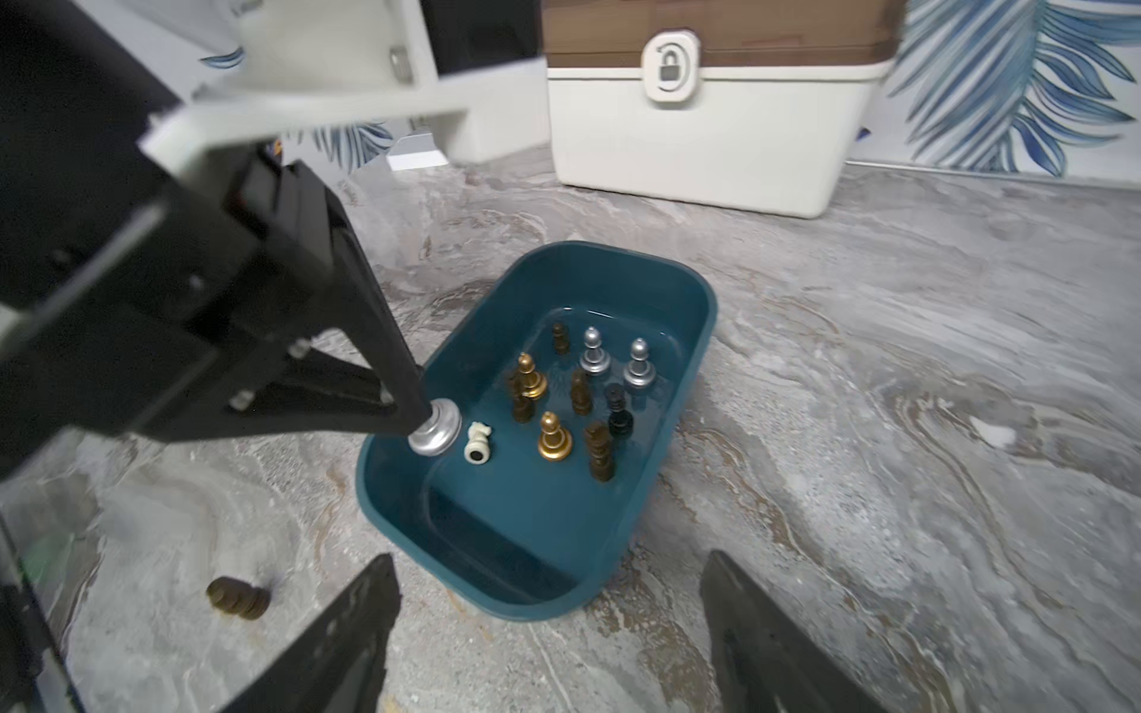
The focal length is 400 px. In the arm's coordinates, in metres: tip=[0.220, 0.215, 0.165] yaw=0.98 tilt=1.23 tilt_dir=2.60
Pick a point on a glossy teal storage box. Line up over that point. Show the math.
Glossy teal storage box: pixel (517, 528)
Going straight down, the gripper lands at: (598, 675)
Gap right in the image: about -0.047 m
Gap up in the image: about 0.072 m
Image right, in the arm's axes = (cos(yaw), sin(yaw)) = (cos(0.98), sin(0.98)) = (0.557, 0.830)
Image up, in the arm's axes = (-sin(yaw), cos(yaw)) = (-0.830, 0.557)
Move = gap right * image right + gap up * image up = -0.047 * (0.557, 0.830) + 0.072 * (-0.830, 0.557) = (-0.086, 0.001) m
Target = tip + move = (0.220, 0.215) + (-0.086, 0.001) = (0.134, 0.216) m
Length of the move = sqrt((-0.086)^2 + 0.001^2) = 0.086 m
Already lined up (within 0.02 m)? 0.086 >= 0.02, so no
